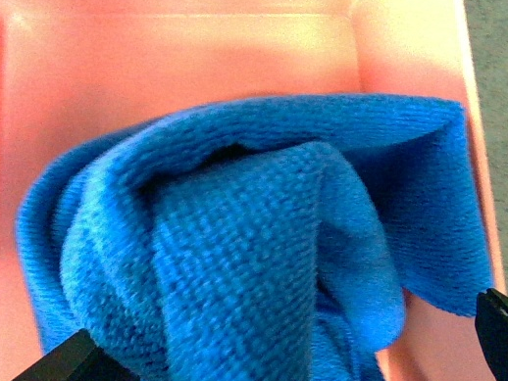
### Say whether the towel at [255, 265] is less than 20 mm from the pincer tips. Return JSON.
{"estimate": false}

